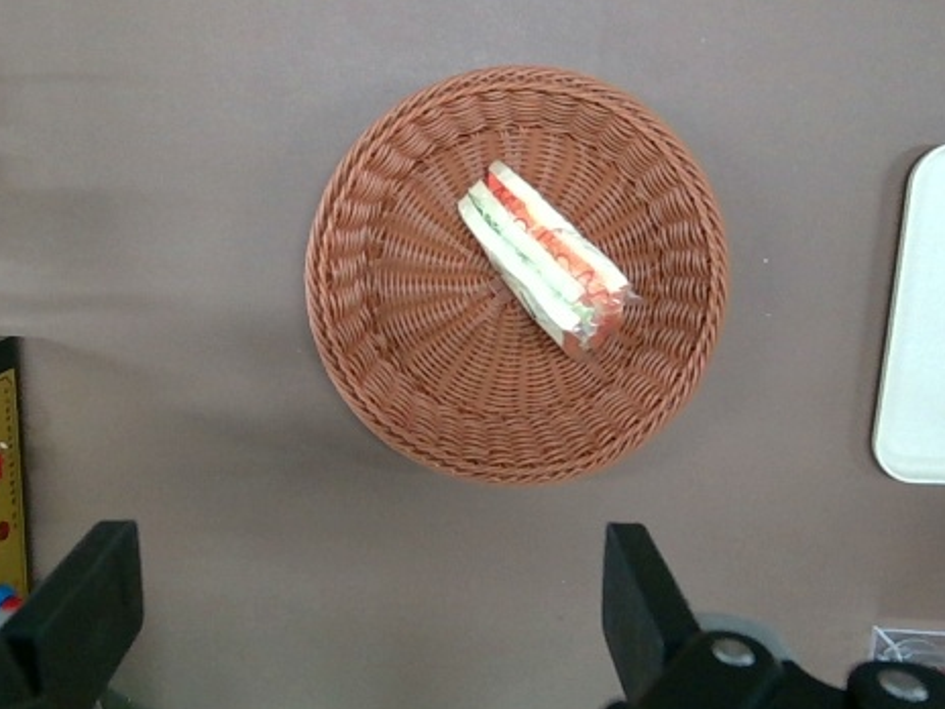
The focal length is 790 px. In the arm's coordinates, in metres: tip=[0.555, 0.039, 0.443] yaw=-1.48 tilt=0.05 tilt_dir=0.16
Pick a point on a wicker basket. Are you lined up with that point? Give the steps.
Wicker basket: pixel (392, 312)
Where the gripper would land: (420, 287)
Gap right in the picture ≈ -0.022 m
Gap up in the picture ≈ -0.019 m
Picture right, in the arm's axes = (cos(yaw), sin(yaw)) = (cos(-1.48), sin(-1.48)) = (0.091, -0.996)
Picture up, in the arm's axes = (-sin(yaw), cos(yaw)) = (0.996, 0.091)
Move = gap right × picture right + gap up × picture up = -0.022 × (0.091, -0.996) + (-0.019) × (0.996, 0.091) = (-0.021, 0.020) m
New position = tip + move = (0.555, 0.039) + (-0.021, 0.020) = (0.534, 0.059) m
Distance to move = √((-0.021)² + 0.020²) = 0.029 m
Lined up (within 0.02 m)? 0.029 ≥ 0.02, so no
